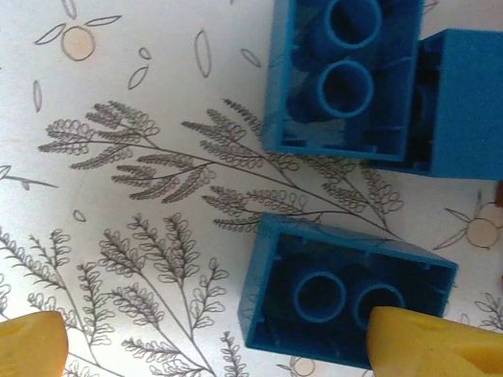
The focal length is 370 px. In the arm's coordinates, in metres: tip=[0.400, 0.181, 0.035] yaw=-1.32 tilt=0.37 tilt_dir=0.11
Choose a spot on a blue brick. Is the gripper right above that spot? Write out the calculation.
Blue brick: at (464, 108)
Where the gripper would land: (213, 297)
Error right in the picture ≈ 0.053 m
Error up in the picture ≈ 0.051 m
Picture right, in the arm's axes = (cos(yaw), sin(yaw)) = (cos(-1.32), sin(-1.32)) = (0.248, -0.969)
Picture up, in the arm's axes = (-sin(yaw), cos(yaw)) = (0.969, 0.248)
Move = error right · picture right + error up · picture up = 0.053 · (0.248, -0.969) + 0.051 · (0.969, 0.248) = (0.063, -0.039) m
Target = tip + move = (0.400, 0.181) + (0.063, -0.039) = (0.463, 0.142) m
Distance to move = √(0.063² + (-0.039)²) = 0.074 m
Lined up (within 0.02 m)? 0.074 ≥ 0.02, so no
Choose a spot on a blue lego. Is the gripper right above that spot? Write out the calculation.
Blue lego: at (347, 23)
Where the gripper would land: (213, 297)
Error right in the picture ≈ 0.036 m
Error up in the picture ≈ 0.075 m
Picture right, in the arm's axes = (cos(yaw), sin(yaw)) = (cos(-1.32), sin(-1.32)) = (0.248, -0.969)
Picture up, in the arm's axes = (-sin(yaw), cos(yaw)) = (0.969, 0.248)
Move = error right · picture right + error up · picture up = 0.036 · (0.248, -0.969) + 0.075 · (0.969, 0.248) = (0.082, -0.016) m
Target = tip + move = (0.400, 0.181) + (0.082, -0.016) = (0.482, 0.165) m
Distance to move = √(0.082² + (-0.016)²) = 0.084 m
Lined up (within 0.02 m)? 0.084 ≥ 0.02, so no
